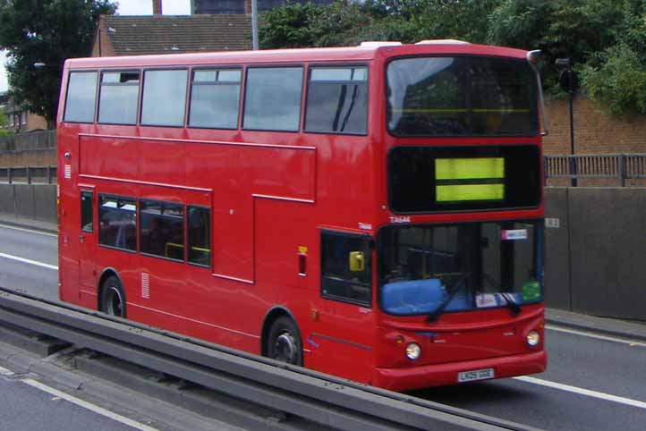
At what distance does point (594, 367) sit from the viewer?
531 inches

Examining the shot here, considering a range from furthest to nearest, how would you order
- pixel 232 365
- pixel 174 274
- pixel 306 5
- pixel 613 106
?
pixel 306 5, pixel 613 106, pixel 174 274, pixel 232 365

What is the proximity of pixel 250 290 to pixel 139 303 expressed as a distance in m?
3.25

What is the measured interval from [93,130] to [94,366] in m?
5.72

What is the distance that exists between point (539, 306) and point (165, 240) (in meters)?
5.65

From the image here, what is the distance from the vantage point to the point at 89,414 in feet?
32.8

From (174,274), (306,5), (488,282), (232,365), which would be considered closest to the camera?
(232,365)

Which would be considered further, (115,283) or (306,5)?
(306,5)

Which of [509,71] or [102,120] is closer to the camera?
[509,71]

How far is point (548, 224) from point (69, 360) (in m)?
9.95

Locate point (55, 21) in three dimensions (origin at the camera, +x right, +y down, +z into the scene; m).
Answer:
(-18.27, -13.25, 68.56)

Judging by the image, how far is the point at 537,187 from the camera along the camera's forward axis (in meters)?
11.0

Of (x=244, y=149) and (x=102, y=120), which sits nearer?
(x=244, y=149)

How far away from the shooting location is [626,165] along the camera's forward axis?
1867 cm

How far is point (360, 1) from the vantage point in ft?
133

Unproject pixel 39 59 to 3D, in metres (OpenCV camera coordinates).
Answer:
(-18.99, -10.47, 67.19)

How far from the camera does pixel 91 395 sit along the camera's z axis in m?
10.7

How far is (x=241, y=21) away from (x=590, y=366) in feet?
195

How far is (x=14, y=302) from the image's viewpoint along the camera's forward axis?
12.5 m

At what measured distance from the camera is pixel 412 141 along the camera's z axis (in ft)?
33.4

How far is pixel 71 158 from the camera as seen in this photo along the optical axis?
54.4ft

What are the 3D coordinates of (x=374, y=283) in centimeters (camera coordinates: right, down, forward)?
(52, 69, 1007)

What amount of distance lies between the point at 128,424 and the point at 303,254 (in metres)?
2.80
